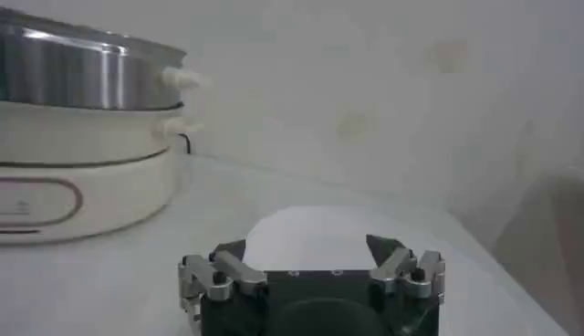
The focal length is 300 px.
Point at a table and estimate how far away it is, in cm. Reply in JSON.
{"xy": [109, 284], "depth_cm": 28.1}
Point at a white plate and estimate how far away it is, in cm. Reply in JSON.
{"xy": [337, 233], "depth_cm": 44.4}
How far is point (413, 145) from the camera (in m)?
0.644
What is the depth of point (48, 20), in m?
0.258
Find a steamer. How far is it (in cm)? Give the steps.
Pixel: (78, 137)
Endpoints: (97, 29), (97, 235)
Span in pixels = 235 - 29 = 206 px
Real span ~ 21.8 cm
Depth = focal length * real span / span in pixels = 300 * 21.8 / 206 = 31.7 cm
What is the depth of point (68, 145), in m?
0.294
